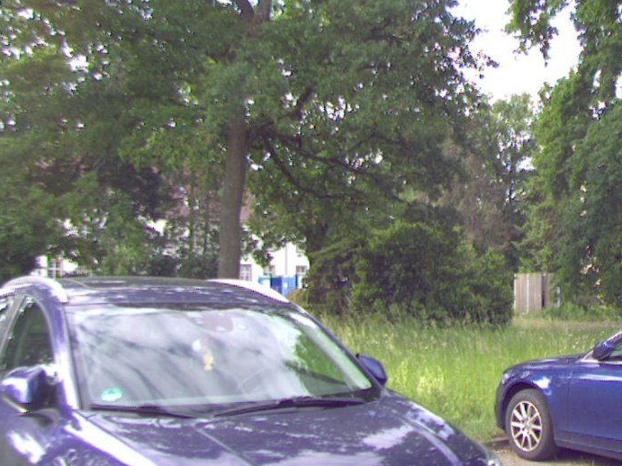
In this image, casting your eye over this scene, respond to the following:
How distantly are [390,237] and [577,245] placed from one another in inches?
283

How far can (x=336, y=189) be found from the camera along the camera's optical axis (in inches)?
1183

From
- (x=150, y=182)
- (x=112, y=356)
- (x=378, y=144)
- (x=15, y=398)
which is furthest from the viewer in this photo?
(x=150, y=182)

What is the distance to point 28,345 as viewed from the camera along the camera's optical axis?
5387mm

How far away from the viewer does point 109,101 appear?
910 inches

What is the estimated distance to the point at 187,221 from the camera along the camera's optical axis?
4628 cm

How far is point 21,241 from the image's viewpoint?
46.0m

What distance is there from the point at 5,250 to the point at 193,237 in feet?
33.0

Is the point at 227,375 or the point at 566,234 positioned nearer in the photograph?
the point at 227,375

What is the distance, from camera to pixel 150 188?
4751cm

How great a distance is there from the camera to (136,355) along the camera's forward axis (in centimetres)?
579

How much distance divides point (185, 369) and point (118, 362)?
0.45 meters

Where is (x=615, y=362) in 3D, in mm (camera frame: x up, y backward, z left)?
(-1020, -7036, -2505)

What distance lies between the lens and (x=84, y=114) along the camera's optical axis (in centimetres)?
2318

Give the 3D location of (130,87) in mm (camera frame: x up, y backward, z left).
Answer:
(3253, -22315, 4084)

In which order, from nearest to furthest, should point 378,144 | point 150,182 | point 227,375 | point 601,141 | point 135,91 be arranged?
point 227,375, point 135,91, point 601,141, point 378,144, point 150,182

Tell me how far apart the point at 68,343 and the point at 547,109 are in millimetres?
29359

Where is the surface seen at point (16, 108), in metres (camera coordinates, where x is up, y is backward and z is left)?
(2.83, -23.23, 6.88)

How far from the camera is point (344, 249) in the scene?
3295cm

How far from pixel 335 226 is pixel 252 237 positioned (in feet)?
53.2

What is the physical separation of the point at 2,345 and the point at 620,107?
2057 cm

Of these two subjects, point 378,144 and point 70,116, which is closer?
point 70,116

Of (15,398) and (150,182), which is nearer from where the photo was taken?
(15,398)
